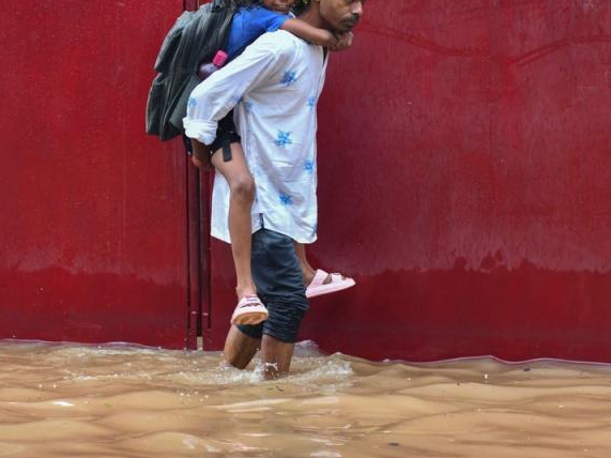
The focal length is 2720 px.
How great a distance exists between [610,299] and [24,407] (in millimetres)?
3214

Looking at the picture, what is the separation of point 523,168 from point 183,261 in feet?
5.42

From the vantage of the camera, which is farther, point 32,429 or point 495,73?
point 495,73

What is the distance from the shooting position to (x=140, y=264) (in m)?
12.6

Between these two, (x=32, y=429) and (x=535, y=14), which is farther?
(x=535, y=14)

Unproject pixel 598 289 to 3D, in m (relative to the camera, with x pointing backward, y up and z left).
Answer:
(-12.00, -0.27, -1.29)

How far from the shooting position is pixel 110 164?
12586mm

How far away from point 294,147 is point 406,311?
151 centimetres

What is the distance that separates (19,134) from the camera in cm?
1275

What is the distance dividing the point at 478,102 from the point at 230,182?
64.9 inches

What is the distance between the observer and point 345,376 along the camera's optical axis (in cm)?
1129

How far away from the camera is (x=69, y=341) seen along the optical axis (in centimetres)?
1280

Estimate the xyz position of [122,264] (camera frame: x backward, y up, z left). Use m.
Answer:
(-12.64, -0.17, 0.85)

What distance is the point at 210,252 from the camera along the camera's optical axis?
1247 cm

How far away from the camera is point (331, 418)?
9.61m

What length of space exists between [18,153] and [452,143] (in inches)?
82.8

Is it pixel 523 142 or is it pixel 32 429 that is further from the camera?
pixel 523 142

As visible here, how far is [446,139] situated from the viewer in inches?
477

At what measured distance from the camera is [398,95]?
12142 mm

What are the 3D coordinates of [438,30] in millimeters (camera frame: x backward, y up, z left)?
(-12056, 878, -587)

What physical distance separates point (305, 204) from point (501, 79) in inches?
54.3
